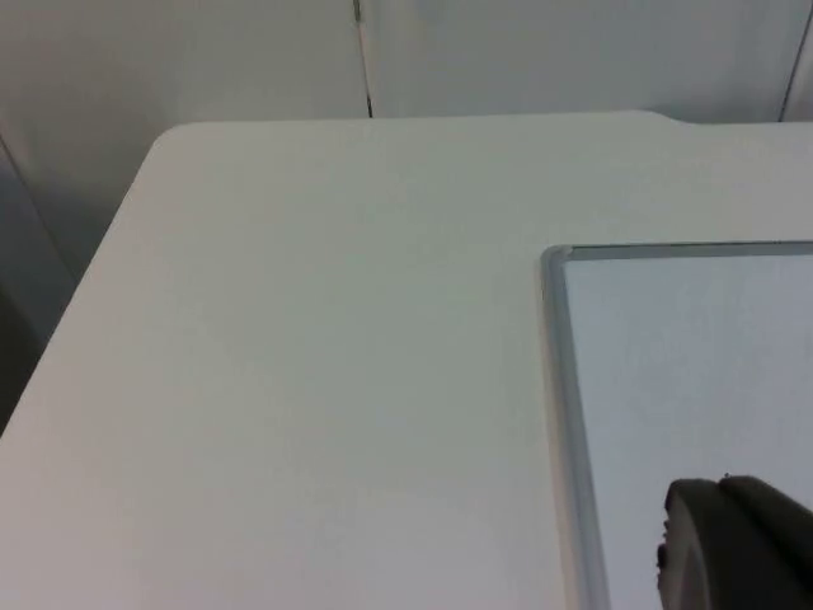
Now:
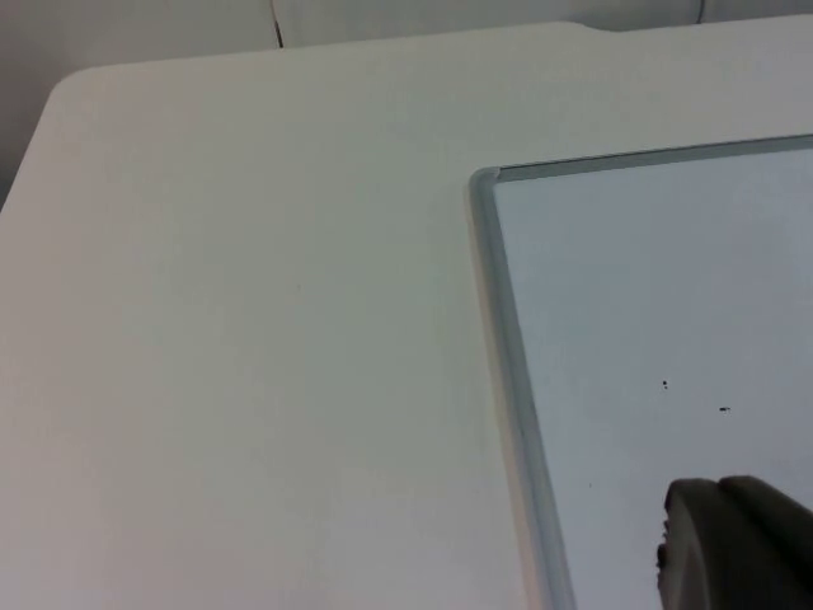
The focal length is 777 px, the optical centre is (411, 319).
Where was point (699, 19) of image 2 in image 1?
[781, 116]
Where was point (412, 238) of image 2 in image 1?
[480, 307]
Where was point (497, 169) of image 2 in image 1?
[569, 248]
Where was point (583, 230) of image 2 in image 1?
[651, 314]
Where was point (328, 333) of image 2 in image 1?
[392, 392]
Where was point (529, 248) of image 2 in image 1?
[595, 327]
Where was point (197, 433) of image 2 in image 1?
[259, 477]
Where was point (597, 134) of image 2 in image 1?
[672, 221]
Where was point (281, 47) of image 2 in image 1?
[370, 117]
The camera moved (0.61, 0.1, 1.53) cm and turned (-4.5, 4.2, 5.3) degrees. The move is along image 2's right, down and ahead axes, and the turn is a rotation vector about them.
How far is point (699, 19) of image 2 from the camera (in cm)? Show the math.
In image 1: (781, 116)
Lens distortion: small
Corrected for the turn = (781, 116) rotated by (4.5, -4.2, -5.3) degrees = (699, 26)
Parallax in y = 26 − 19 = 7 px, too small to triangulate
Estimated depth ≈ 76.4 cm
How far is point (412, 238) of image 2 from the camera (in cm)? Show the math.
In image 1: (480, 307)
Lens distortion: small
Corrected for the turn = (480, 307) rotated by (4.5, -4.2, -5.3) degrees = (419, 242)
Parallax in x = 419 − 412 = 7 px, too small to triangulate
Estimated depth ≈ 55.8 cm
